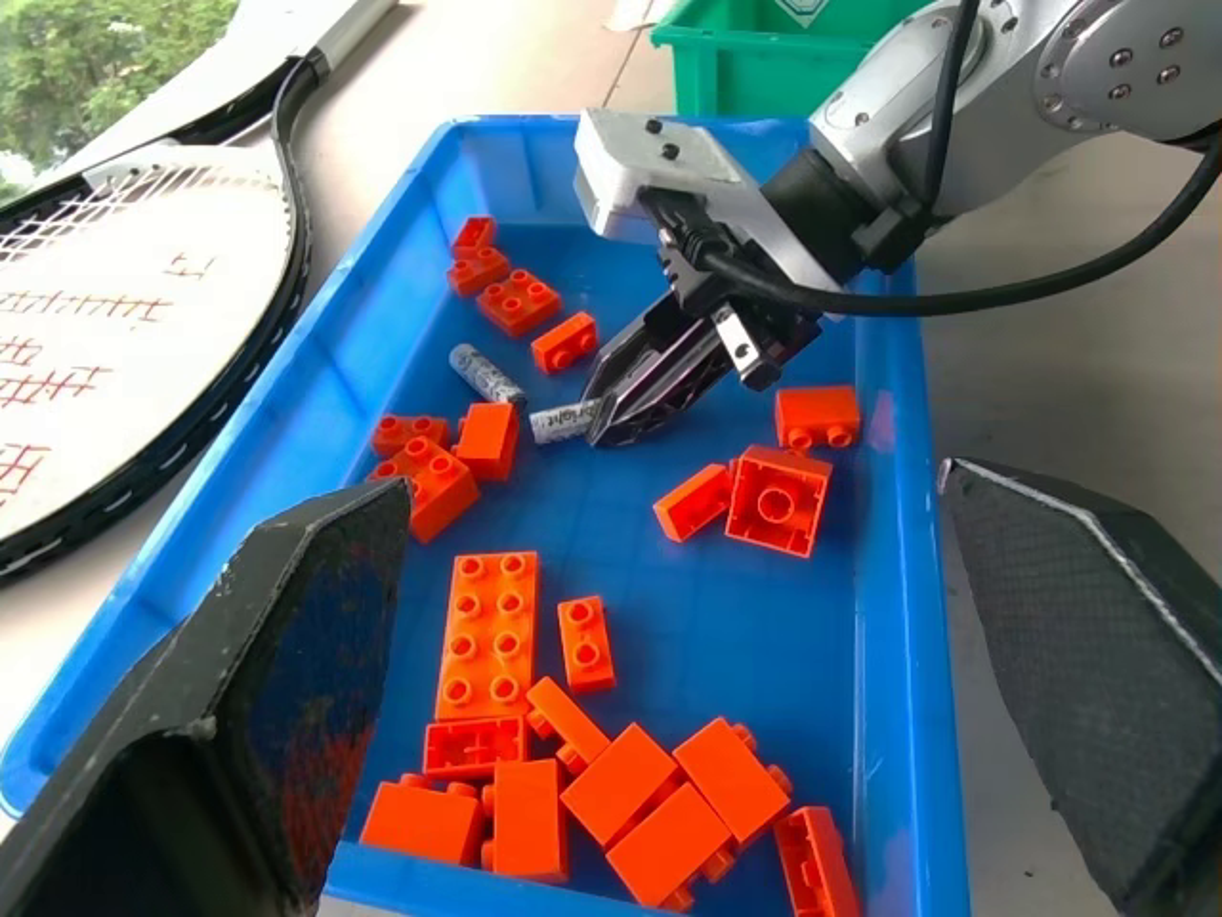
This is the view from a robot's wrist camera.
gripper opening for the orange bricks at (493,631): 3.1 cm
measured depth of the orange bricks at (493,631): 24.9 cm
